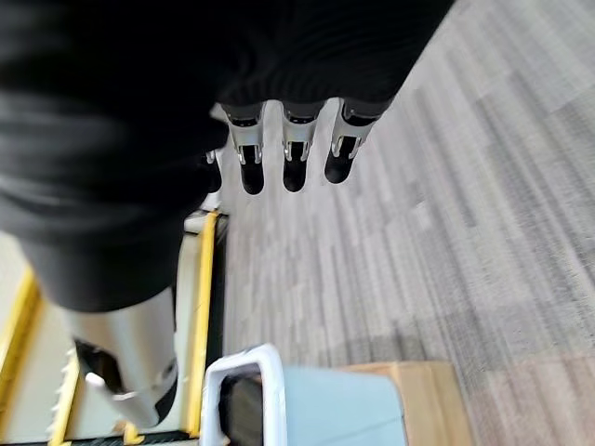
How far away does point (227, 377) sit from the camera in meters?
0.538

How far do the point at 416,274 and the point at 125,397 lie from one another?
666mm

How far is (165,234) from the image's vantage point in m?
0.067

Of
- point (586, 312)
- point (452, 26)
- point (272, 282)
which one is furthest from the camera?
point (272, 282)

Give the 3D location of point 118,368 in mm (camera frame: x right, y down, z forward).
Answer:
(-46, 37, 83)

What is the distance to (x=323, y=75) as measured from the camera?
0.074 m

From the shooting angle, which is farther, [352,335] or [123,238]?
[352,335]

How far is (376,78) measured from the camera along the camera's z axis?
79mm

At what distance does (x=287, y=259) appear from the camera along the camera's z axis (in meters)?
1.169

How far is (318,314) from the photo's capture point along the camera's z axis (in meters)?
0.939

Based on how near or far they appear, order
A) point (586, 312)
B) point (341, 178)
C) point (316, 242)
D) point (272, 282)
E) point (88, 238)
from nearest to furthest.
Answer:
point (88, 238), point (341, 178), point (586, 312), point (316, 242), point (272, 282)

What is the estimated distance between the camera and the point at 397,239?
2.371ft

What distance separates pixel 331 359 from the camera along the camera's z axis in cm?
85.4

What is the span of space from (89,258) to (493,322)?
61.9cm

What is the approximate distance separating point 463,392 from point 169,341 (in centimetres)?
61.6

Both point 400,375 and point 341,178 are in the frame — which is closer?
point 341,178

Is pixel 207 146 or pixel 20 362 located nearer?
pixel 207 146

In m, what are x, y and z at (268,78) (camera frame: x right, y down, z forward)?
(-0.004, -0.039, 0.072)

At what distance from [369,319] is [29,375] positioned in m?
1.765

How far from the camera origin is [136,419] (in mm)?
100

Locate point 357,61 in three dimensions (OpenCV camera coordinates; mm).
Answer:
(18, -42, 71)

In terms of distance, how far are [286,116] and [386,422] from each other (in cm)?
48.8
